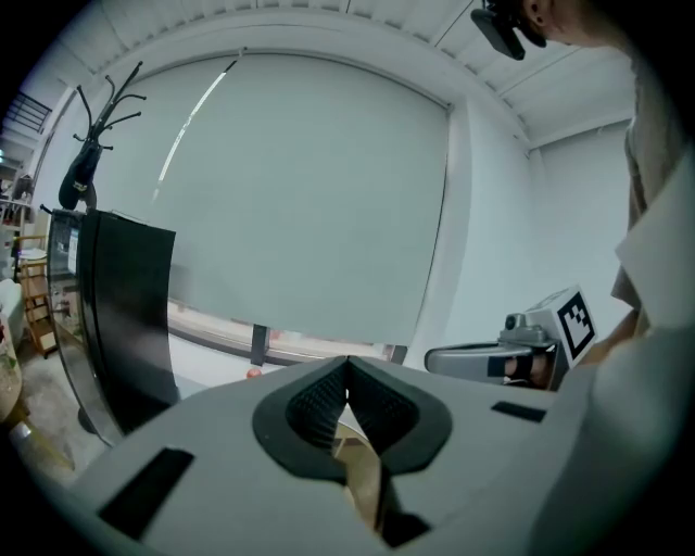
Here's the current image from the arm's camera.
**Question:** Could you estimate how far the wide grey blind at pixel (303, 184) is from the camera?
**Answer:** 31 inches

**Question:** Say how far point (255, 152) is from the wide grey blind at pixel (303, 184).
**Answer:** 14 inches

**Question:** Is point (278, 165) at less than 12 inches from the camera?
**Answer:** no

